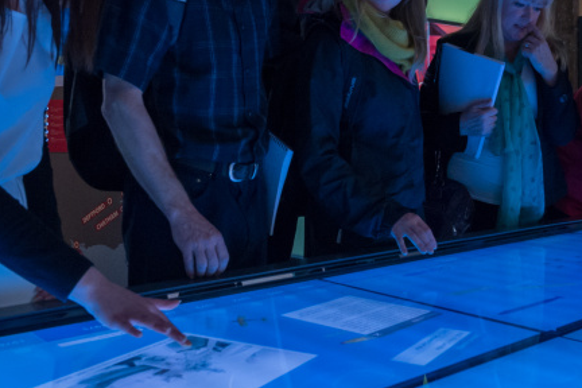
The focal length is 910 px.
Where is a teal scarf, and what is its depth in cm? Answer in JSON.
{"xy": [518, 152], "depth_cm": 252.3}
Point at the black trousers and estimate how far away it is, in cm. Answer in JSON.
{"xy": [213, 208], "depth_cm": 189.1}
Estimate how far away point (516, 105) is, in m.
2.547
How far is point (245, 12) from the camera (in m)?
1.947
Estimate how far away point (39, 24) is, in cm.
152.3
